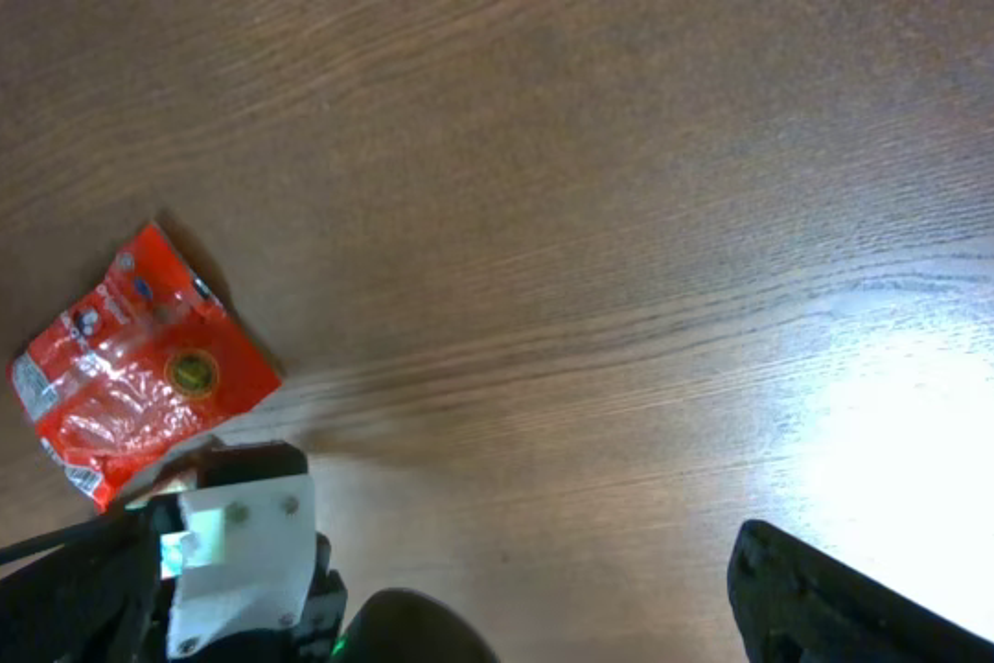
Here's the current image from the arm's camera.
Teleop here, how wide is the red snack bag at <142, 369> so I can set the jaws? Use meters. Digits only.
0.100
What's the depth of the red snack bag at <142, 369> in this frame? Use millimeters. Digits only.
343
